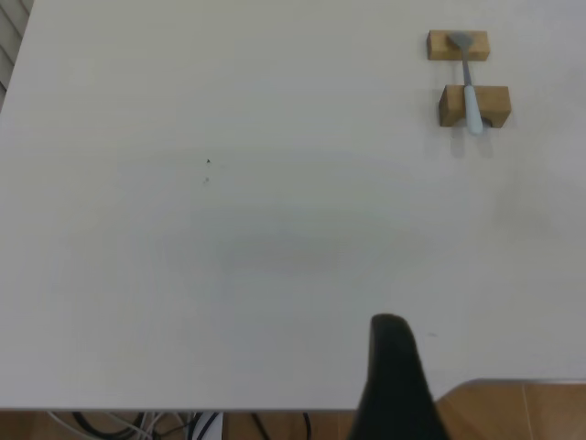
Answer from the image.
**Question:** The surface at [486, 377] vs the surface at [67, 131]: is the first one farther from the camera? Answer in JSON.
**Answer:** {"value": false}

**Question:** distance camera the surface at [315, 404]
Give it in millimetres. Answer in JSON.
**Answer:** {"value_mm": 453}

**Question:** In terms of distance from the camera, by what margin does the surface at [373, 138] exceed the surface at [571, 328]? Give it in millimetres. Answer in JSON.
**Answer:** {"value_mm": 86}

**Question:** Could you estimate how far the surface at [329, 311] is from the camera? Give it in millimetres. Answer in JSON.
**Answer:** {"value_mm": 486}

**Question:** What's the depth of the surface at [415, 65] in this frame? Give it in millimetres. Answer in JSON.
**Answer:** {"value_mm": 602}

